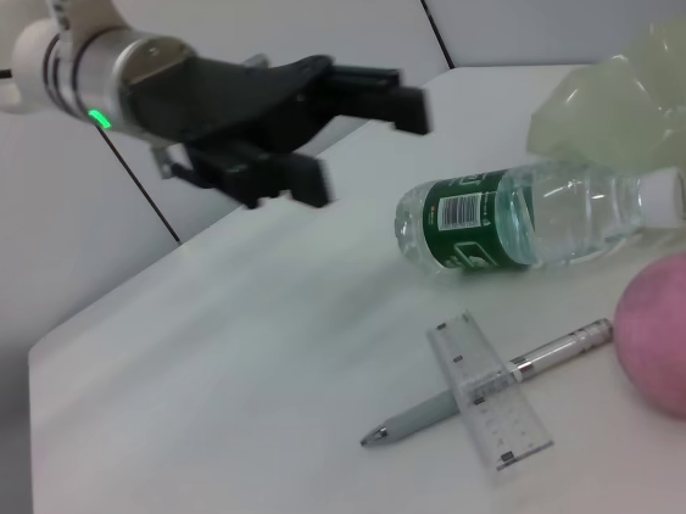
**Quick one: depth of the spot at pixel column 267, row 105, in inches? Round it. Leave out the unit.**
14

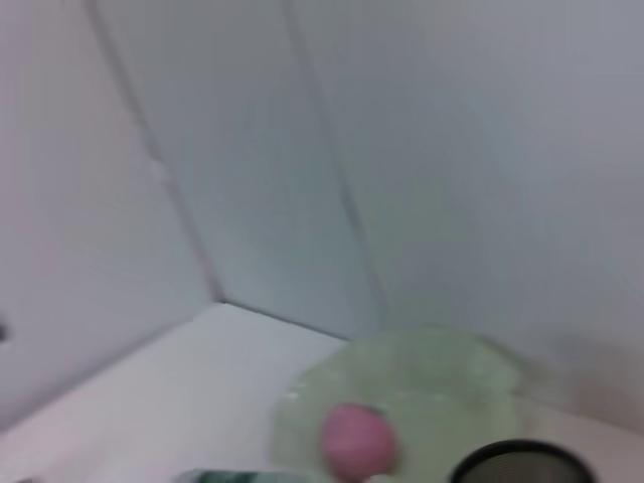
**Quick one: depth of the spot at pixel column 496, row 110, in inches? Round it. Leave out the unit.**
17

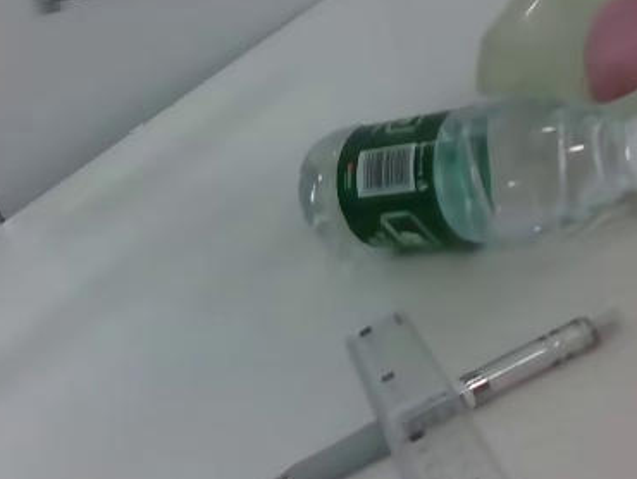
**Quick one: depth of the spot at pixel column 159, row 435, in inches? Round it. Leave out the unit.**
19

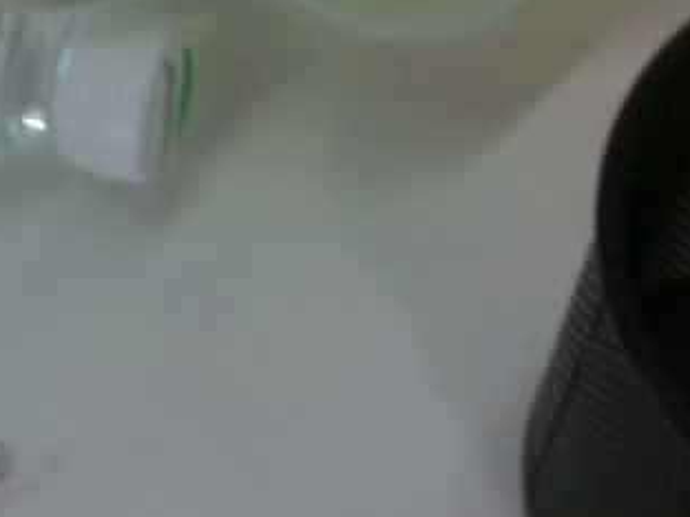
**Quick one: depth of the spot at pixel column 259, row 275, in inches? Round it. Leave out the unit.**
11

